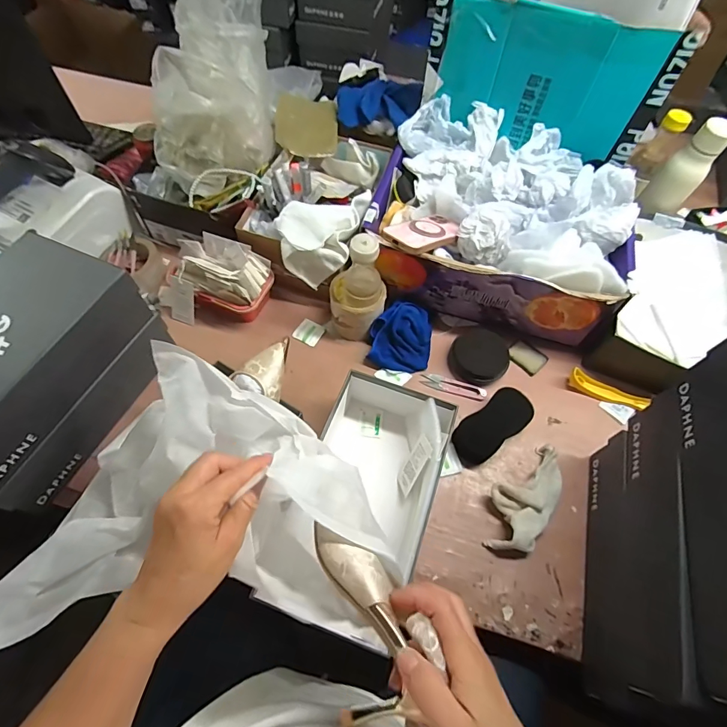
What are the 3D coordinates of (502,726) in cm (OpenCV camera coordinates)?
(8.8, 22.8, 25.9)

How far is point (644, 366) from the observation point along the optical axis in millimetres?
693

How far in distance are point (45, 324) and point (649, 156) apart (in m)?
1.006

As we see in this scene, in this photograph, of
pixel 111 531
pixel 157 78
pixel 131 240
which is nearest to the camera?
pixel 111 531

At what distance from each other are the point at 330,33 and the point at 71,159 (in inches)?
22.71

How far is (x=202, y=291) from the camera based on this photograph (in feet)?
2.198

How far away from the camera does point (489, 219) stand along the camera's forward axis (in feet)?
2.003

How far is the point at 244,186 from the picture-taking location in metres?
0.720

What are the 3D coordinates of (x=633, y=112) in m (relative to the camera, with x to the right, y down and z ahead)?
(0.405, -0.377, 0.619)

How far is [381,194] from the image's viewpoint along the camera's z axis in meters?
0.665

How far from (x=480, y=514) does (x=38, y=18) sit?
2.284 metres

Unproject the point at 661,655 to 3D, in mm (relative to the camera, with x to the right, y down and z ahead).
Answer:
(262, 256, 362)

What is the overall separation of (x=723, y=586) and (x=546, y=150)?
60.2cm

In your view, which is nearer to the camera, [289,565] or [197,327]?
[289,565]

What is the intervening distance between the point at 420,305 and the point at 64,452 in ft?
1.845

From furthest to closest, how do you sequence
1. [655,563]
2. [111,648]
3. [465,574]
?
1. [465,574]
2. [655,563]
3. [111,648]

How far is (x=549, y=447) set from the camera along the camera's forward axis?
60.0cm

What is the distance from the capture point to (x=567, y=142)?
0.672 m

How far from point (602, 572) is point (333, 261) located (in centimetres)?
55.2

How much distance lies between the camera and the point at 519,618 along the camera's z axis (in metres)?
0.509

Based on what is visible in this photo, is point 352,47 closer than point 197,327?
No

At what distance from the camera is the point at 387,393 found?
0.641m

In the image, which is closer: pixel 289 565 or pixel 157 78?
pixel 289 565
